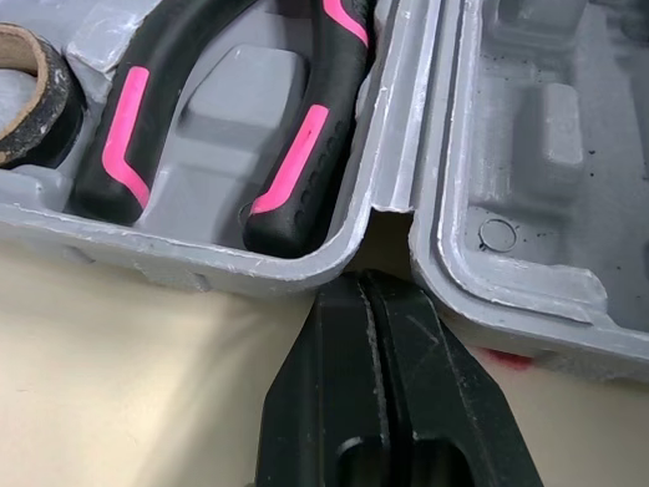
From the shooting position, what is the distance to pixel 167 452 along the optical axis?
86 millimetres

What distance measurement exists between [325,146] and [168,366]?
0.051 meters

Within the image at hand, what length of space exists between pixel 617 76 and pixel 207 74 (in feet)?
0.323

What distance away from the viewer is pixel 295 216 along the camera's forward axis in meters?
0.088

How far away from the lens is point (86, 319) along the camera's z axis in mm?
96

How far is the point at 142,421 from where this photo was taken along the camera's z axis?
3.48 inches

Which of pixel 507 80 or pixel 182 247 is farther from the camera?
pixel 507 80

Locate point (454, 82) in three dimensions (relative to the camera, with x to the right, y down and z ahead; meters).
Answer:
(0.026, -0.032, 0.097)

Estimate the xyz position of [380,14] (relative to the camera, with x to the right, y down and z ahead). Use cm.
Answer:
(1.3, -5.3, 11.3)

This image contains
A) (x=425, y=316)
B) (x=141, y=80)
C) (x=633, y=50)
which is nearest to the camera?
(x=425, y=316)

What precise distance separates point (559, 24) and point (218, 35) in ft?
0.280

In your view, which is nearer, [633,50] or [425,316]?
[425,316]

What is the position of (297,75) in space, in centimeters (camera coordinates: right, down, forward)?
(-0.6, -3.8, 11.1)

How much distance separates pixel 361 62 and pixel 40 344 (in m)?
0.088

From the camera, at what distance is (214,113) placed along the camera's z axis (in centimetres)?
10.6

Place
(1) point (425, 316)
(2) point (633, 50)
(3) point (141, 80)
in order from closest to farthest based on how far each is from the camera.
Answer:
(1) point (425, 316), (3) point (141, 80), (2) point (633, 50)

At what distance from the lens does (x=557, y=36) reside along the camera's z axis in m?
0.122

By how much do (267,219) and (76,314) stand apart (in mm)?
45

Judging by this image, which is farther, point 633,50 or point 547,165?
point 633,50

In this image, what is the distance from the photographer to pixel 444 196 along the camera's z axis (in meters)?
0.084

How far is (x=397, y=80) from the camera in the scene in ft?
0.330

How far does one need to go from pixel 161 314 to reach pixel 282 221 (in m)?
0.032

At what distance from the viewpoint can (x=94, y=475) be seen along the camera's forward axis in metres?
0.084
